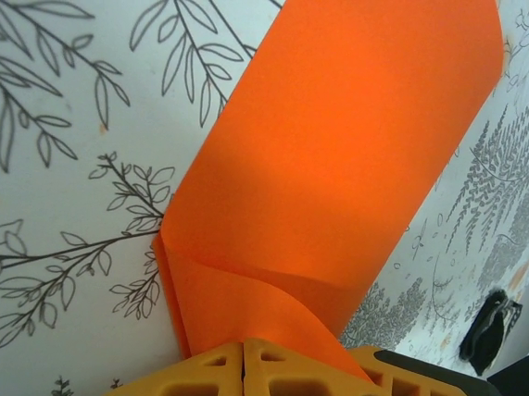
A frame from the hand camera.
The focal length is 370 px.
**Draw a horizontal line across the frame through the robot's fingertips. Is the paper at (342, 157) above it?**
Yes.

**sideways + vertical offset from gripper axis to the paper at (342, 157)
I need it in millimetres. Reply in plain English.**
Shift it 27 millimeters right and 45 millimeters up.

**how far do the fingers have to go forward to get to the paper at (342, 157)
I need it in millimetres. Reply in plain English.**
Approximately 29 millimeters.

